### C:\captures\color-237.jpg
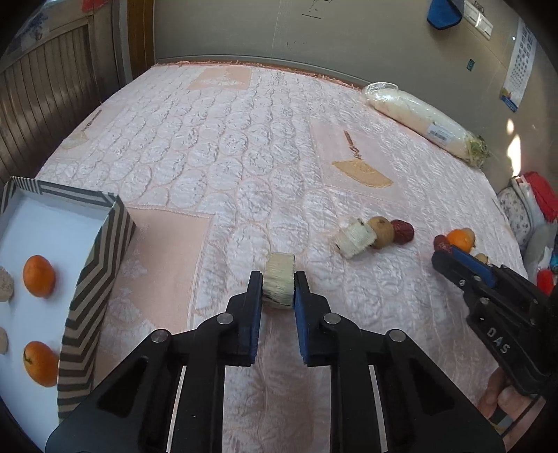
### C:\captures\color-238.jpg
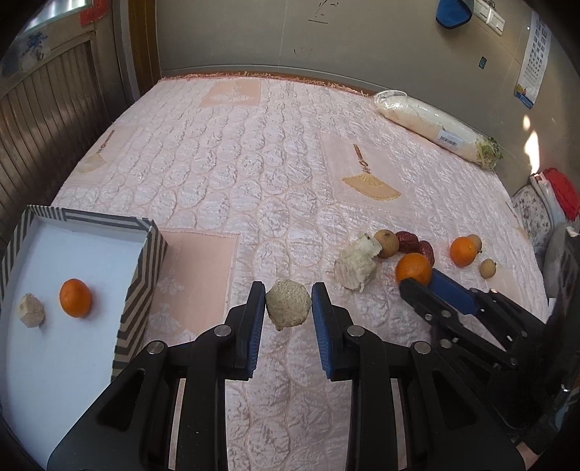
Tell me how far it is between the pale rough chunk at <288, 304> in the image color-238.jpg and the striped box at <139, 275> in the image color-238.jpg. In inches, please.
3.9
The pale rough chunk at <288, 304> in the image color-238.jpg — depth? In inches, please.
4.6
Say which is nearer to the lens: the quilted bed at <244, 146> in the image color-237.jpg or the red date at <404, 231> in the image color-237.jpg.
red date
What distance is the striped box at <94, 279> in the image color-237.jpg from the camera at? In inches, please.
3.5
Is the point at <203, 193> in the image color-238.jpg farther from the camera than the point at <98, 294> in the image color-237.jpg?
yes
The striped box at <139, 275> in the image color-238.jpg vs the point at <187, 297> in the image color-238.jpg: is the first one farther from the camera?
no
